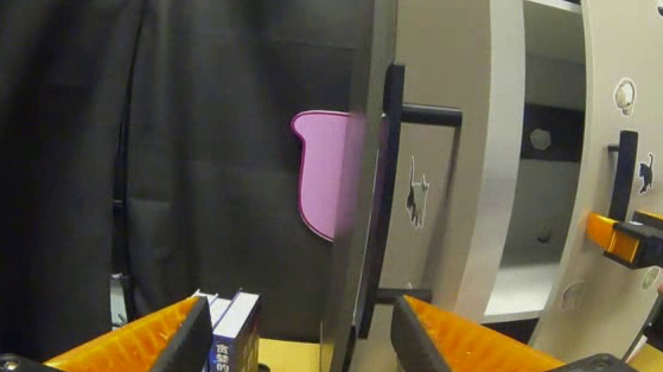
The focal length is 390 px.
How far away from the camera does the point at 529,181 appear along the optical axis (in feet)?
2.179

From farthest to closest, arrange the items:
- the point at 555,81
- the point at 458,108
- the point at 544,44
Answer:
the point at 555,81 → the point at 544,44 → the point at 458,108

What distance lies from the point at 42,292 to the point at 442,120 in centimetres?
67.9

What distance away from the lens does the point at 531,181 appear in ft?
2.179

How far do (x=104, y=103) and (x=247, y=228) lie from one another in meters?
0.366

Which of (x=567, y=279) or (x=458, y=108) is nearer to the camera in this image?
(x=458, y=108)

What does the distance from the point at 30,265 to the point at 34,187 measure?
0.155m

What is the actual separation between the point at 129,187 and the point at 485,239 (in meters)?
0.638

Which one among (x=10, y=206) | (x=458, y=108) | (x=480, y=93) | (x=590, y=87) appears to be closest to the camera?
(x=480, y=93)

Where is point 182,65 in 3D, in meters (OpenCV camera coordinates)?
(-0.275, -0.246, 0.624)

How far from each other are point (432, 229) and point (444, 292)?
0.043m

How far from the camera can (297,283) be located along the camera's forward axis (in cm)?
74.2

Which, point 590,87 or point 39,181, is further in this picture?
point 39,181

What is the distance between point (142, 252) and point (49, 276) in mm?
194

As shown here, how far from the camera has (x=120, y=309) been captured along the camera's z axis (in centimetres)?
66.0

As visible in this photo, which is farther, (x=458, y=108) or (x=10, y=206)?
(x=10, y=206)

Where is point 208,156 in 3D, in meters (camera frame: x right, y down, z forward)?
(-0.228, -0.058, 0.674)

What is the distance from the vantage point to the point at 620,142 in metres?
0.326

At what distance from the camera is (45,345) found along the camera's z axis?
0.494 meters

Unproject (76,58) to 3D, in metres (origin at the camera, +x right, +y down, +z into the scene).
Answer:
(-0.392, -0.210, 0.455)

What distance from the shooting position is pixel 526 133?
2.131 ft

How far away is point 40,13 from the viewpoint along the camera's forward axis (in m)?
0.355

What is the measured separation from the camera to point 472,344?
109mm
